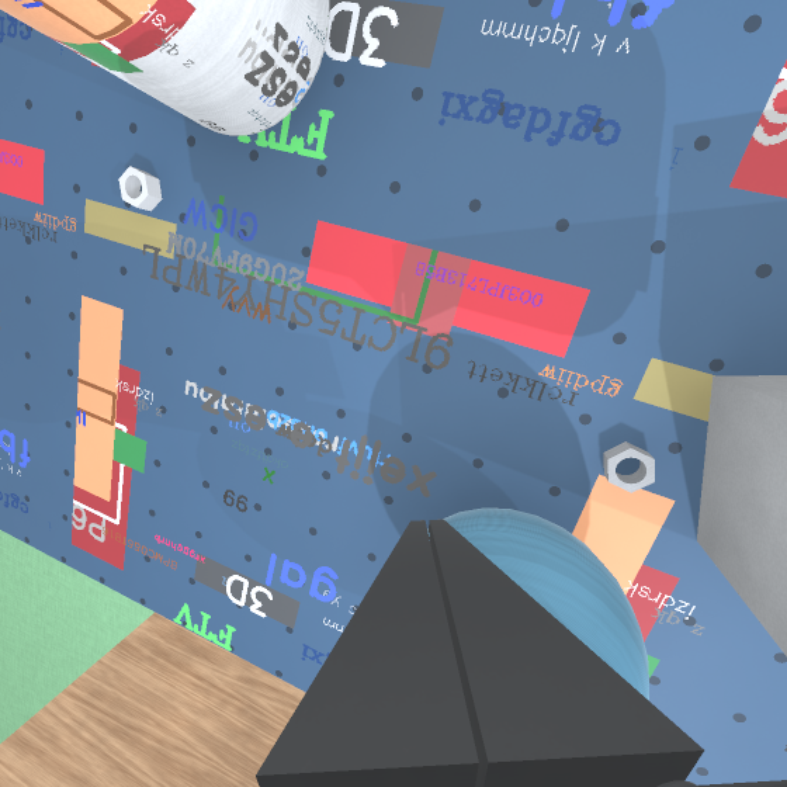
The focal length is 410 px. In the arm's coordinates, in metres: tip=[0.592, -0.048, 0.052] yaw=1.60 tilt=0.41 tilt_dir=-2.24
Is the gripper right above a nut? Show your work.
Nut: at (634, 478)
Spot straight below the gripper: (455, 452)
Offset right in the image ≈ 0.057 m
Offset up in the image ≈ -0.003 m
Image right, in the arm's axes = (cos(yaw), sin(yaw)) = (cos(1.60), sin(1.60)) = (-0.029, 1.000)
Image up, in the arm's axes = (-sin(yaw), cos(yaw)) = (-1.000, -0.029)
Move = offset right · image right + offset up · image up = 0.057 · (-0.029, 1.000) + (-0.003) · (-1.000, -0.029) = (0.001, 0.057) m
Goal = tip + move = (0.592, -0.048) + (0.001, 0.057) = (0.593, 0.009) m
Distance to move = √(0.001² + 0.057²) = 0.057 m
Lined up (within 0.02 m)? 0.057 ≥ 0.02, so no
